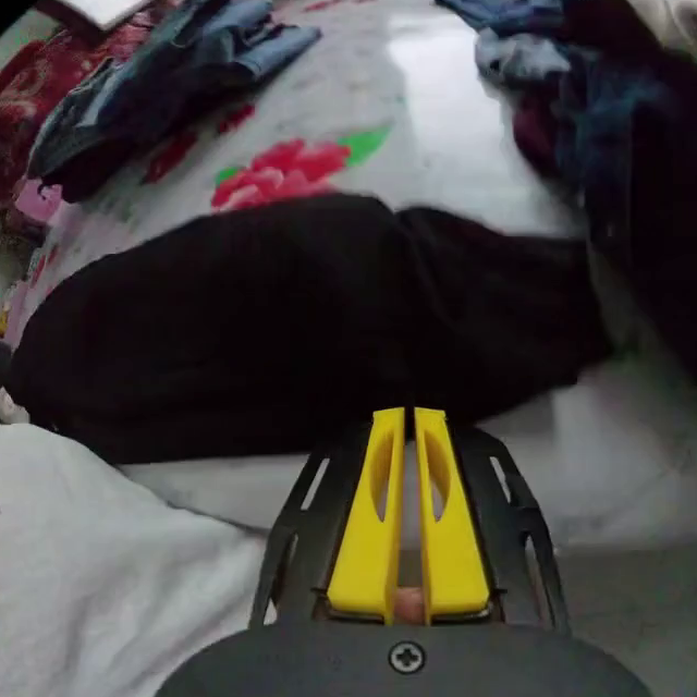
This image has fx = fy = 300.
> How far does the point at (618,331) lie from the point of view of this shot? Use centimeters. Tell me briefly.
18.0 centimeters or so.
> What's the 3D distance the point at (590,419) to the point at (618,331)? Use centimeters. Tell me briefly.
Best guess: 7.5 centimeters.
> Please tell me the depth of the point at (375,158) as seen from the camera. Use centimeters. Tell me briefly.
30.7 centimeters or so.
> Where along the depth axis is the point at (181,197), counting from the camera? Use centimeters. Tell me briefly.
Estimated at 43.0 centimeters.
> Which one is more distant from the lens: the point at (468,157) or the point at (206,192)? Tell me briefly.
Looks like the point at (206,192).
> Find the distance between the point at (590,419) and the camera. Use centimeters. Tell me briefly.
Close to 17.8 centimeters.
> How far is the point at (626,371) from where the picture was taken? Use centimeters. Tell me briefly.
Estimated at 17.7 centimeters.
